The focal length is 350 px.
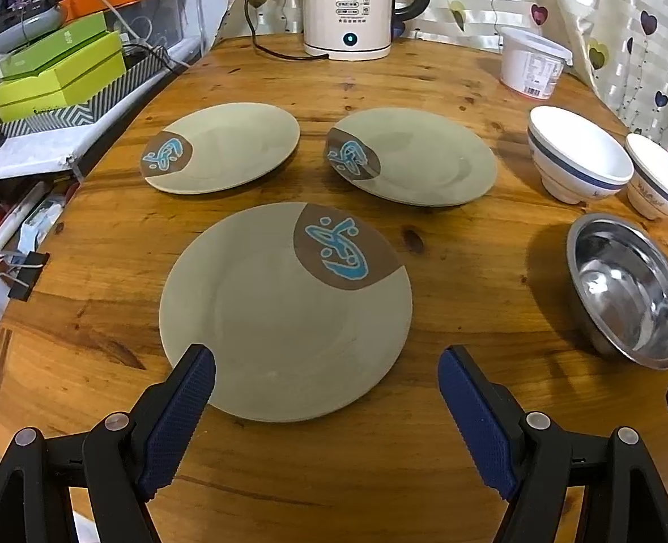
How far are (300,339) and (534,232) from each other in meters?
0.20

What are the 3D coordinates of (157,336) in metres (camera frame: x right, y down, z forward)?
(-0.109, 0.042, 0.194)

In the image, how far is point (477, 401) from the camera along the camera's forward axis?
0.08 metres

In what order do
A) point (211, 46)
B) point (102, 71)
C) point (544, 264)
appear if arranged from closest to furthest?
point (544, 264) < point (102, 71) < point (211, 46)

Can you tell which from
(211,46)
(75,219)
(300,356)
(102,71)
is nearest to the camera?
(300,356)

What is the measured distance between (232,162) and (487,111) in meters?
0.31

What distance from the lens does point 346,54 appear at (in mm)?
449

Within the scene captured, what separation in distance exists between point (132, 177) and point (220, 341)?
21.0 cm

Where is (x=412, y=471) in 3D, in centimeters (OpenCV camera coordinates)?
(4.0, 10.1, 15.1)

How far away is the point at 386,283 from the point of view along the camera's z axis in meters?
0.21

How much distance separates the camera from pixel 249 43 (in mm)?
537

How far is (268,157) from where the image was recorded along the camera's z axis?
27.8 centimetres

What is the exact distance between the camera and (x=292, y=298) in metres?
0.21

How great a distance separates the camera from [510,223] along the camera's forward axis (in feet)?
0.83

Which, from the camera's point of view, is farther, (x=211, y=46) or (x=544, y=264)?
(x=211, y=46)

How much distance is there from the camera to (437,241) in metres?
0.24

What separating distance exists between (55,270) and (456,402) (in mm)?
300

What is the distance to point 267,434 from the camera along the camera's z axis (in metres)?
0.16

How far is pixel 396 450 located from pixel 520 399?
78 mm

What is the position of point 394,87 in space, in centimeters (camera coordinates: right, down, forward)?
(7.8, -23.3, 39.5)

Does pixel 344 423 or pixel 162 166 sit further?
pixel 162 166

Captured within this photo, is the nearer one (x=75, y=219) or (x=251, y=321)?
(x=251, y=321)

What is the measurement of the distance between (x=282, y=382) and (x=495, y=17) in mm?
770
